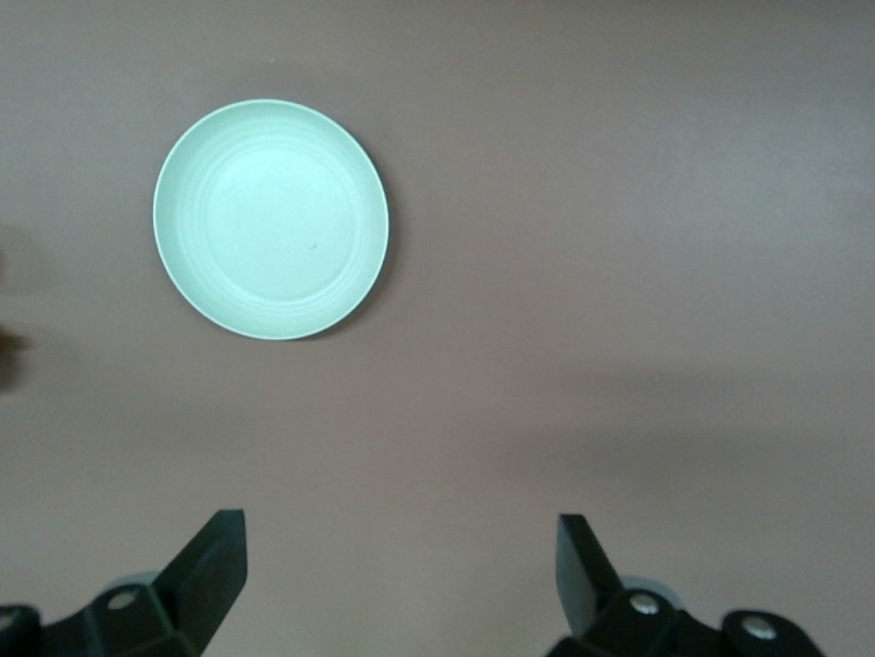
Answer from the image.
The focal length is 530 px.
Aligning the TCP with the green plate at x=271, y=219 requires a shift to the left.
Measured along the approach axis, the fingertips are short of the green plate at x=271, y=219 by 38.0 centimeters.
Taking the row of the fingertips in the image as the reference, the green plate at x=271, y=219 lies above it.
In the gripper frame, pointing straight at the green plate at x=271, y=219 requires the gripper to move up.
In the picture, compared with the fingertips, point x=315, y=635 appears lower.
